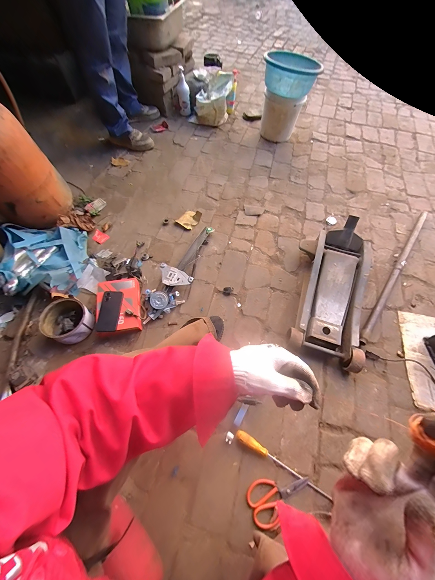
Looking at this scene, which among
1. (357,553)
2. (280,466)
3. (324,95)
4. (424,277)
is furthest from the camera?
(324,95)

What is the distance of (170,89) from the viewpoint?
161.0cm

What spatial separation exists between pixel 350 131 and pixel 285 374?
1.972 metres

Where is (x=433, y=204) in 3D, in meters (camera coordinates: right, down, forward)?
(1.174, -0.465, 1.223)

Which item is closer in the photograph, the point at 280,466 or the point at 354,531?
the point at 354,531

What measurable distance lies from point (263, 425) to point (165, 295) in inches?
23.08

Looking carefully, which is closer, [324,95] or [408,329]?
[408,329]

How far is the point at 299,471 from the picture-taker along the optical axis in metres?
0.684

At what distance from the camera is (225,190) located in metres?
1.283

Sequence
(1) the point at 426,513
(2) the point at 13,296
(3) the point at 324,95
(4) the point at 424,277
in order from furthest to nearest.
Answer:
1. (3) the point at 324,95
2. (4) the point at 424,277
3. (2) the point at 13,296
4. (1) the point at 426,513

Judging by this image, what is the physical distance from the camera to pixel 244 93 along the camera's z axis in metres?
1.846

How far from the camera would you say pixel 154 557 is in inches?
21.22

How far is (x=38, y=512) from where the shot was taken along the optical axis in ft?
0.645

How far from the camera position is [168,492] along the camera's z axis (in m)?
0.659

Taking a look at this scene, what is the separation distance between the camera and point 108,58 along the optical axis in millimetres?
1197

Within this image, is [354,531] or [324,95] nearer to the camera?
[354,531]

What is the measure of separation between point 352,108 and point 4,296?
97.10 inches

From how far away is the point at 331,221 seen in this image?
1.179 metres

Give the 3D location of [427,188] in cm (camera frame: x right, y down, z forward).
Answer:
(120.5, -58.1, 129.0)

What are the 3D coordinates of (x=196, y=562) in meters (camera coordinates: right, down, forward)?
(-0.056, 0.723, 0.596)

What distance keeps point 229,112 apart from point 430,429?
79.87 inches

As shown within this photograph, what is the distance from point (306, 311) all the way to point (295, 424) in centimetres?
38.4

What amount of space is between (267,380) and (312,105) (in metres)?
2.293
